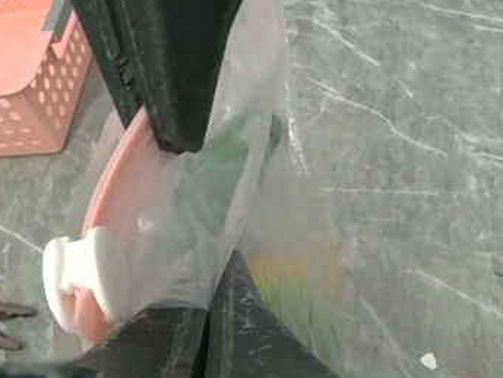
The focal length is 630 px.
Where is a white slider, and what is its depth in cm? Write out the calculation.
Pixel: (87, 262)
Edges: (44, 288), (130, 269)
Size in the image = √((130 − 44)² + (288 − 269)²) = 88 px
Physical size ≈ 1.5 cm
Depth = focal length × physical size ÷ size in the image = 630 × 1.5 ÷ 88 = 10.7 cm
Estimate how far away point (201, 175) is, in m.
0.141
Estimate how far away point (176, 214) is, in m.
0.132
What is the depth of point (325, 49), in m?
0.532
